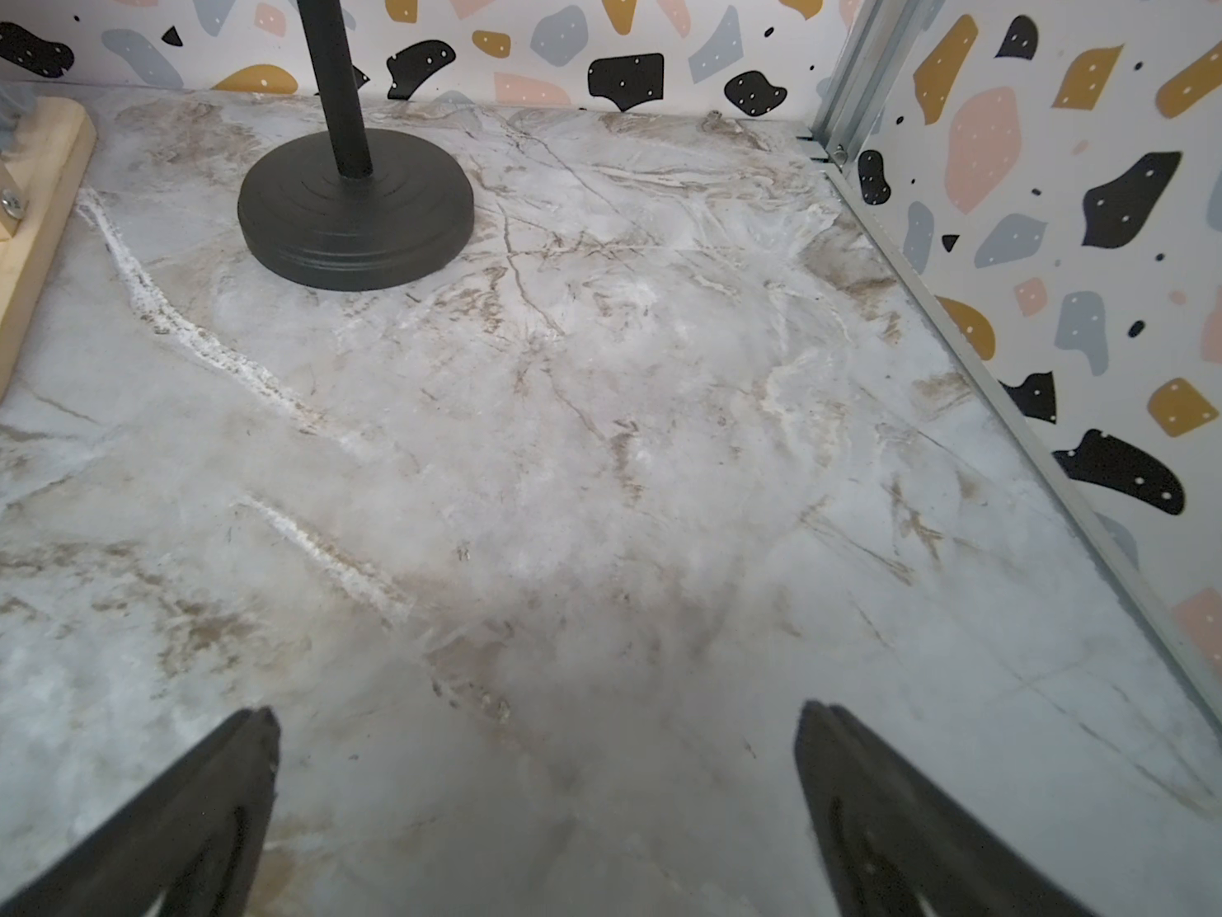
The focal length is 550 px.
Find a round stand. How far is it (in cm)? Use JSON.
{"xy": [342, 234], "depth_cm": 23.9}
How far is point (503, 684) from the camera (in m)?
0.154
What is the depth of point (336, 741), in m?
0.141
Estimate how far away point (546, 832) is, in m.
0.135
